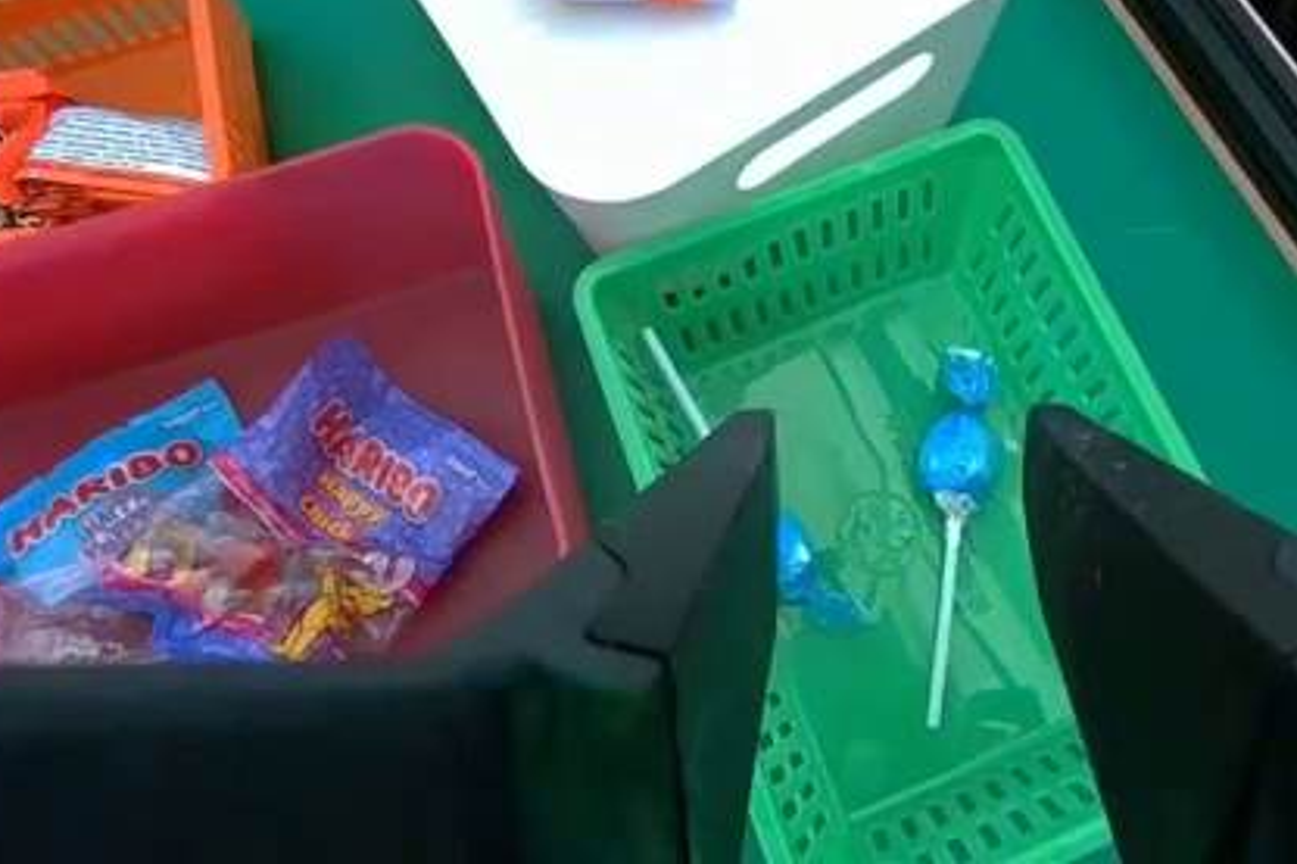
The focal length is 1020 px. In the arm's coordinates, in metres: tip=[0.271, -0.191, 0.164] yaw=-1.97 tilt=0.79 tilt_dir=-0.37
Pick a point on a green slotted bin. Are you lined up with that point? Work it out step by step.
Green slotted bin: at (812, 297)
Where the gripper would land if lowered vertically: (857, 640)
Error right in the picture ≈ -0.012 m
Error up in the picture ≈ 0.087 m
Picture right, in the arm's axes = (cos(yaw), sin(yaw)) = (cos(-1.97), sin(-1.97)) = (-0.389, -0.921)
Picture up, in the arm's axes = (-sin(yaw), cos(yaw)) = (0.921, -0.389)
Move = error right × picture right + error up × picture up = -0.012 × (-0.389, -0.921) + 0.087 × (0.921, -0.389) = (0.085, -0.023) m
Target = tip + move = (0.271, -0.191) + (0.085, -0.023) = (0.356, -0.214) m
Distance to move = √(0.085² + (-0.023)²) = 0.088 m
Lined up (within 0.02 m)? 0.088 ≥ 0.02, so no
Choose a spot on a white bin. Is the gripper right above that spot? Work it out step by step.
White bin: at (671, 110)
Where the gripper would land if lowered vertically: (857, 640)
Error right in the picture ≈ -0.055 m
Error up in the picture ≈ 0.155 m
Picture right, in the arm's axes = (cos(yaw), sin(yaw)) = (cos(-1.97), sin(-1.97)) = (-0.389, -0.921)
Picture up, in the arm's axes = (-sin(yaw), cos(yaw)) = (0.921, -0.389)
Move = error right × picture right + error up × picture up = -0.055 × (-0.389, -0.921) + 0.155 × (0.921, -0.389) = (0.164, -0.010) m
Target = tip + move = (0.271, -0.191) + (0.164, -0.010) = (0.435, -0.201) m
Distance to move = √(0.164² + (-0.010)²) = 0.164 m
Lined up (within 0.02 m)? 0.164 ≥ 0.02, so no
